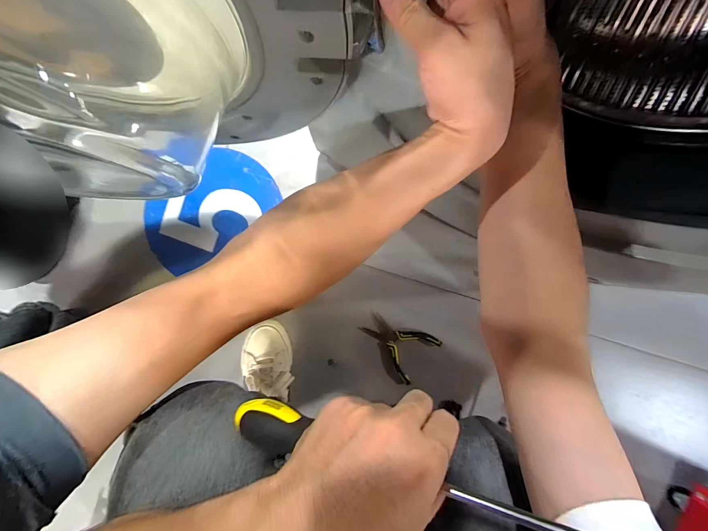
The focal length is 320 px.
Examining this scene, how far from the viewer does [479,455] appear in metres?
0.30

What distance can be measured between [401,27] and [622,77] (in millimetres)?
411

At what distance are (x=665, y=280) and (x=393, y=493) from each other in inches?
18.72

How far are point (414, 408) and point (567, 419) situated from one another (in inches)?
5.21

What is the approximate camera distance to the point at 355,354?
674 mm

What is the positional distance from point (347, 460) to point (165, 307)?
7.23 inches

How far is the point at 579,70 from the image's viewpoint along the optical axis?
18.36 inches

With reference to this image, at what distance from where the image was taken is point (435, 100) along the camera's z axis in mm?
223

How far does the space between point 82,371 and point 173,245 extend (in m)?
0.53

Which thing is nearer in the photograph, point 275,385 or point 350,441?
point 350,441

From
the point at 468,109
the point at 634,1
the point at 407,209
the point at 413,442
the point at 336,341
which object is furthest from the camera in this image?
the point at 336,341

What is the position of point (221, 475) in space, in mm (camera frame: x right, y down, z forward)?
(-94, 149, 223)

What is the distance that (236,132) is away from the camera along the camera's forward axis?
1.400 ft

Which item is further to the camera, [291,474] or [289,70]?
[289,70]

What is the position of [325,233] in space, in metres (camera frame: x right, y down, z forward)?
(-0.024, -0.026, 0.262)

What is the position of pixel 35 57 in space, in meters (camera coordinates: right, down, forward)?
(-0.239, -0.156, 0.237)

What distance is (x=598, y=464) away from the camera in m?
0.22

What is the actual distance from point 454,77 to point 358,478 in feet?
0.79

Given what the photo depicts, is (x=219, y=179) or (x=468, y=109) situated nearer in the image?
(x=468, y=109)

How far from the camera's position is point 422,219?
64.5 centimetres

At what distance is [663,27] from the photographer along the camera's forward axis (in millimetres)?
426

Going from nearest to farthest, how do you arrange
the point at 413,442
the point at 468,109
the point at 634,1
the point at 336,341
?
the point at 413,442 → the point at 468,109 → the point at 634,1 → the point at 336,341

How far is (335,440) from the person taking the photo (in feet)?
0.57
